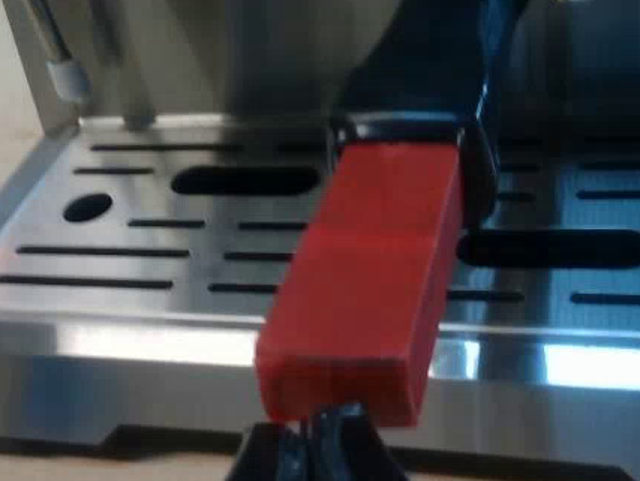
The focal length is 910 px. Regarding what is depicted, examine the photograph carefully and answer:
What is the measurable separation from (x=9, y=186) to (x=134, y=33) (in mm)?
79

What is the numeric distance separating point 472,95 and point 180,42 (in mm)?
224

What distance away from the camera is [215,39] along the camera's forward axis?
348 millimetres

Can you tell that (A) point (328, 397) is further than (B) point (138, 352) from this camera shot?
No

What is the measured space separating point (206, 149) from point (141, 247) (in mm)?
60

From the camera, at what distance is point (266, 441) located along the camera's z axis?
0.103 meters

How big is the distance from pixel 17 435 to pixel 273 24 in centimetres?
17.0

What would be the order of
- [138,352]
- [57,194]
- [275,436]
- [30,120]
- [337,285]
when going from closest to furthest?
[275,436]
[337,285]
[138,352]
[57,194]
[30,120]

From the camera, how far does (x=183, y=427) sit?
284 millimetres

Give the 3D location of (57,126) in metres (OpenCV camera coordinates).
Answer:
(-0.112, -0.048, 0.391)

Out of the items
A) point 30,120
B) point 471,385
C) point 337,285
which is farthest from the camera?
point 30,120

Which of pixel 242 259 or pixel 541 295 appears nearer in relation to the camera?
pixel 541 295

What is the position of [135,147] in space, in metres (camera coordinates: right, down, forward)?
(-0.073, -0.037, 0.365)

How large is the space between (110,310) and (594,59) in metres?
0.181

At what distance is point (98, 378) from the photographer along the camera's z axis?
0.283 m

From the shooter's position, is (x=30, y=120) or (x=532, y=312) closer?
(x=532, y=312)

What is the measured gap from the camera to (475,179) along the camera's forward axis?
15.1 cm

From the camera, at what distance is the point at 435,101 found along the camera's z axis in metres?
0.149

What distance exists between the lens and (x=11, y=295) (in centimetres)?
30.3

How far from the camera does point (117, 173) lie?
35.2 centimetres

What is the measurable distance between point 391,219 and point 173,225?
194 mm

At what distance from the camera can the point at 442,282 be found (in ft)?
0.441

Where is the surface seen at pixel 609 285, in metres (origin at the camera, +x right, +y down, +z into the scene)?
(0.080, 0.013, 0.258)
